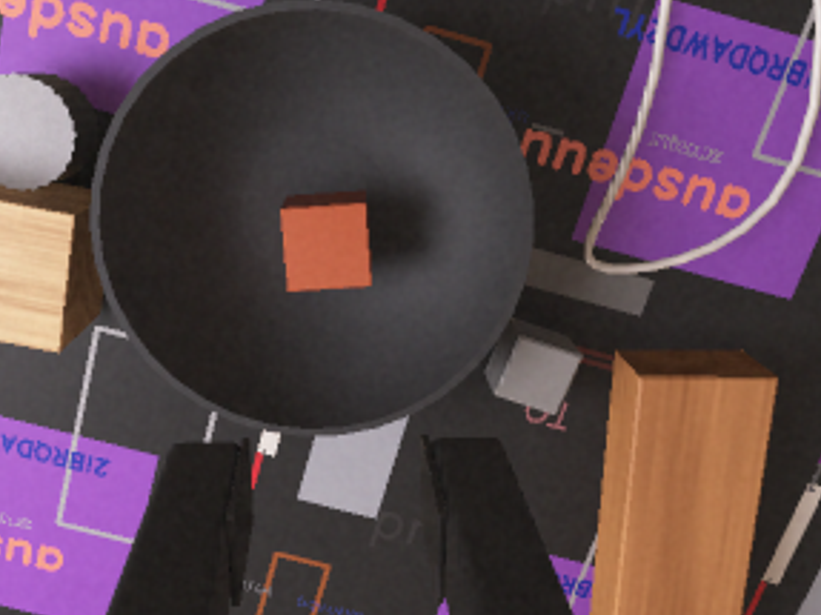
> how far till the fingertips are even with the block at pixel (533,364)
5.8 inches
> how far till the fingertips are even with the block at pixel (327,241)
5.7 inches
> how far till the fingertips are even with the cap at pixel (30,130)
6.1 inches
